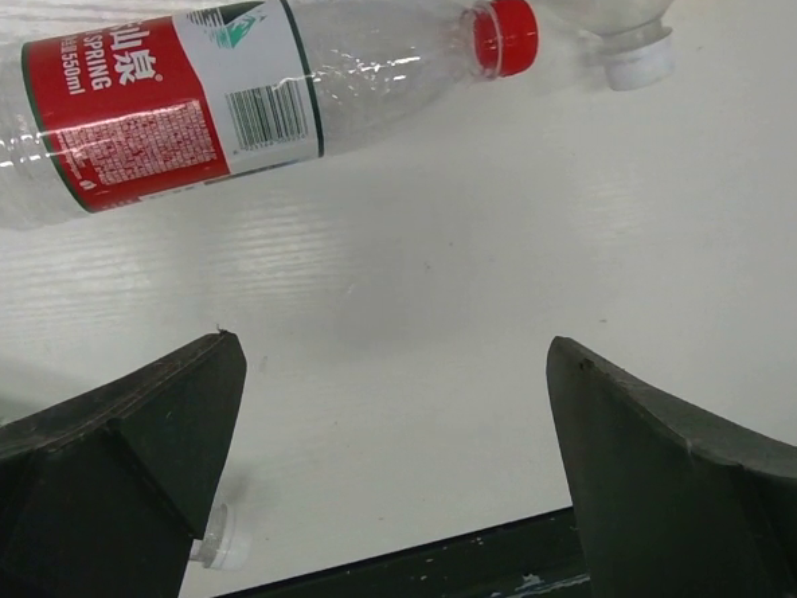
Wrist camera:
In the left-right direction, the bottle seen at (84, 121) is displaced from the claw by 10.4 cm to the left.
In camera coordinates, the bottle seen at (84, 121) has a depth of 19.1 cm.
